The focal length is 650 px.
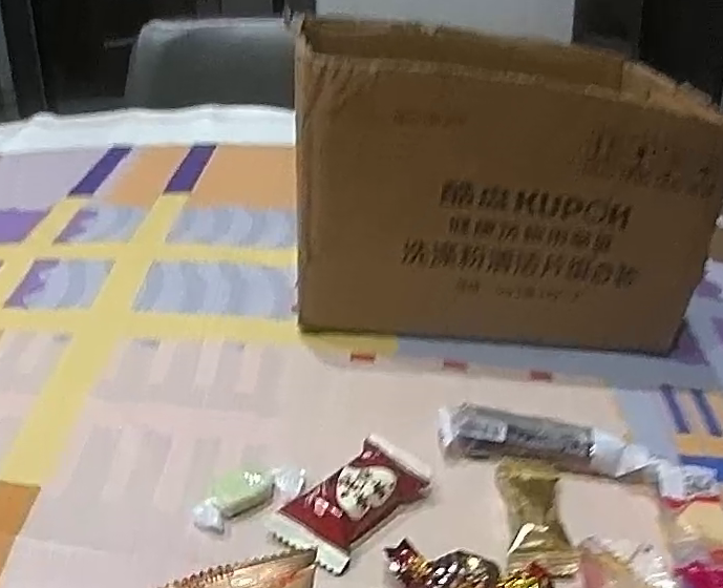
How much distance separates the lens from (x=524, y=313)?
349 millimetres

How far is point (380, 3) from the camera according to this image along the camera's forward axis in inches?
53.59

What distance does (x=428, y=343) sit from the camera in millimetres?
355

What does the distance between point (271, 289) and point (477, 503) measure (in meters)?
0.188

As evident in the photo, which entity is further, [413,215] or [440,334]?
[440,334]

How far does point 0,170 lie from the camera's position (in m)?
0.578

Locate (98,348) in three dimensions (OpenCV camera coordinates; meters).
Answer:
(-0.142, 0.027, 0.329)

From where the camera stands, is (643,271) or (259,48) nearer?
(643,271)

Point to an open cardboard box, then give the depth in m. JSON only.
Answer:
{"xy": [509, 217], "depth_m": 0.316}

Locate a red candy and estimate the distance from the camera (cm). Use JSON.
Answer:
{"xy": [354, 496], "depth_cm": 23.6}

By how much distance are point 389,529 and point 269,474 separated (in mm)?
54

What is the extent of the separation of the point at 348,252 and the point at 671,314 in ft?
0.636

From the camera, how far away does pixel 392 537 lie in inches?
9.54

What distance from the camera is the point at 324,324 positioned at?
349 mm

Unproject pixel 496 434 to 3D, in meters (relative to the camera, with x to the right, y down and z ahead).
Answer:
(0.061, 0.059, 0.279)

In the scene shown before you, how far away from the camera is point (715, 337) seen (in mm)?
403

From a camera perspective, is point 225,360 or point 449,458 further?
point 225,360

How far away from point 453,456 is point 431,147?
0.139m

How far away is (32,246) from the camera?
430mm
